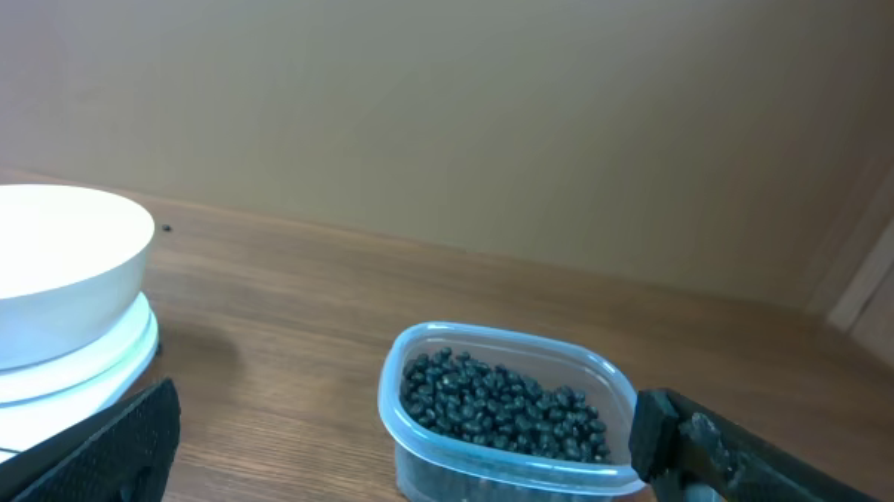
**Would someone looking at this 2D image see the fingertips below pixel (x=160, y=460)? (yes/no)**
no

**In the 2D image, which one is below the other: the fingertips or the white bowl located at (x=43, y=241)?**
the fingertips

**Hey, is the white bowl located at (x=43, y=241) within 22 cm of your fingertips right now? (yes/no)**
no

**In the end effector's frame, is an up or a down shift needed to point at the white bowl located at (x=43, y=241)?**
down

